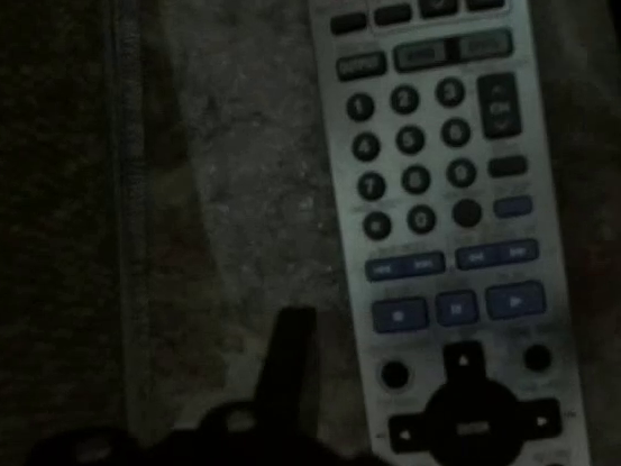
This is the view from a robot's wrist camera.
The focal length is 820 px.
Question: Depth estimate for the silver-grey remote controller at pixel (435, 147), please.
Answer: 17.7 centimetres

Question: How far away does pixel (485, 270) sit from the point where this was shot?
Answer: 17.6 centimetres

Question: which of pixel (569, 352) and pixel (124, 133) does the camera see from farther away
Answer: Pixel (124, 133)

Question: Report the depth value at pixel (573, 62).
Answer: 18.0 centimetres

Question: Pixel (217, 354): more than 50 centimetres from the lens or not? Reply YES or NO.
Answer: NO

